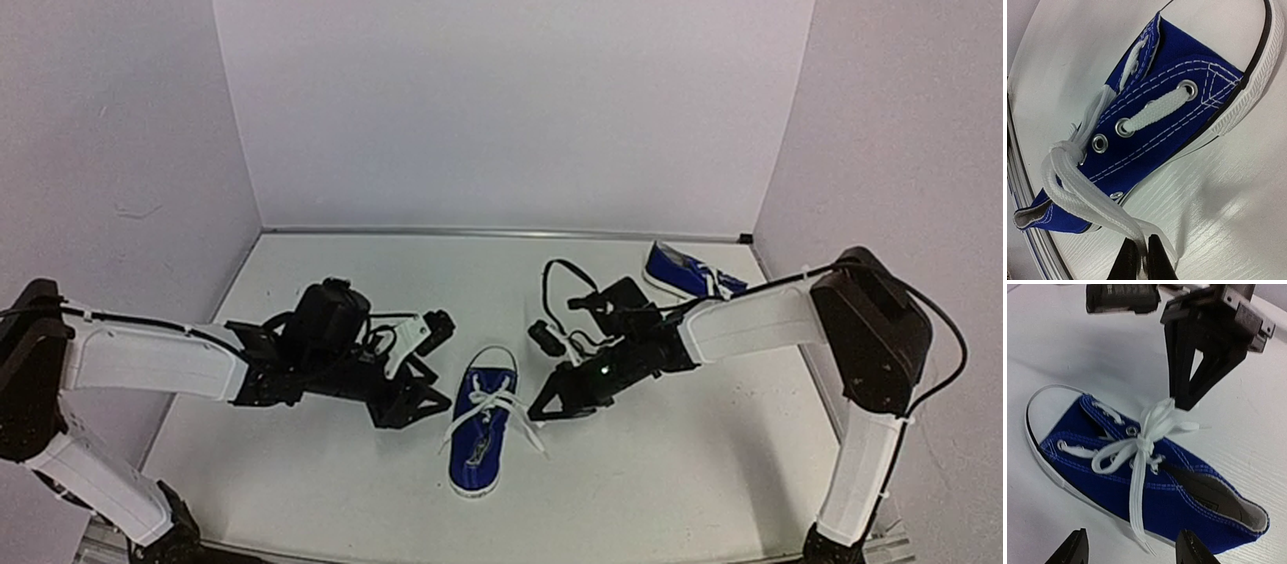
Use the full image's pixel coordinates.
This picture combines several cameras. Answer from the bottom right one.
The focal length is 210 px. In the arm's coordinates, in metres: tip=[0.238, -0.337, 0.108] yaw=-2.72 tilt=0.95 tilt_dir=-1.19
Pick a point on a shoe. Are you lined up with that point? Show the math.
Shoe: pixel (1146, 484)
Where the gripper would land, going straight down: (1129, 538)
Gap right in the image ≈ 0.013 m
Gap up in the image ≈ 0.044 m
Image right, in the arm's axes = (cos(yaw), sin(yaw)) = (cos(-2.72), sin(-2.72)) = (-0.912, -0.409)
Image up, in the arm's axes = (-sin(yaw), cos(yaw)) = (0.409, -0.912)
Move = gap right × image right + gap up × image up = 0.013 × (-0.912, -0.409) + 0.044 × (0.409, -0.912) = (0.006, -0.045) m
New position = tip + move = (0.238, -0.337) + (0.006, -0.045) = (0.244, -0.382) m
Length of the move = √(0.006² + (-0.045)²) = 0.045 m
Lined up (within 0.02 m)? 0.045 ≥ 0.02, so no
